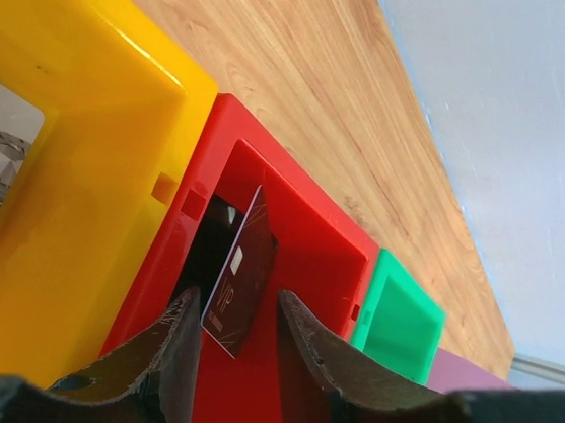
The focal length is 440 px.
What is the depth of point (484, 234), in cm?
54.4
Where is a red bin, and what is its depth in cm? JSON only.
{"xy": [328, 251], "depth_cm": 20.7}
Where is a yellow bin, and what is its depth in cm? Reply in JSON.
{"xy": [5, 309], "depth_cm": 13.5}
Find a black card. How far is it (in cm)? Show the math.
Pixel: (244, 274)
Edge pixels: (218, 341), (267, 217)
Apparent size = sqrt((267 - 218)^2 + (341 - 217)^2) = 133 px
Actual size ≈ 5.8 cm
Depth = focal length * actual size / apparent size = 440 * 5.8 / 133 = 19.2 cm
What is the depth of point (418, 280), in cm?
45.6
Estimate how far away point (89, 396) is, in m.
0.066
